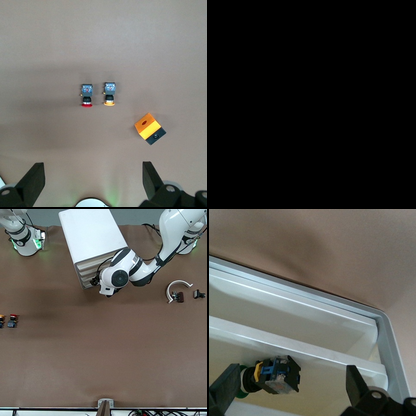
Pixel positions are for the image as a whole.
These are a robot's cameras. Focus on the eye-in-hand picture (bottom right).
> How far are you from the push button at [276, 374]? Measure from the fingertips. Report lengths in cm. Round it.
3 cm.
